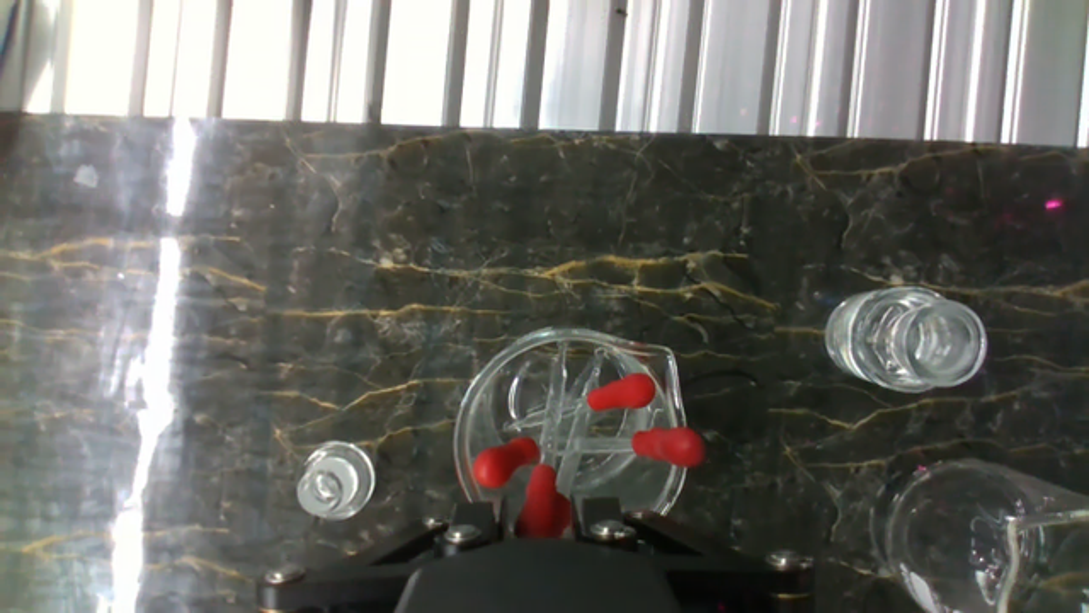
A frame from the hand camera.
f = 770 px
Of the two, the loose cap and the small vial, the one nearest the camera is the small vial.
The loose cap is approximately 3cm in width.
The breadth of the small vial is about 4cm.
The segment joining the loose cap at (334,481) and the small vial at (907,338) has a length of 27cm.
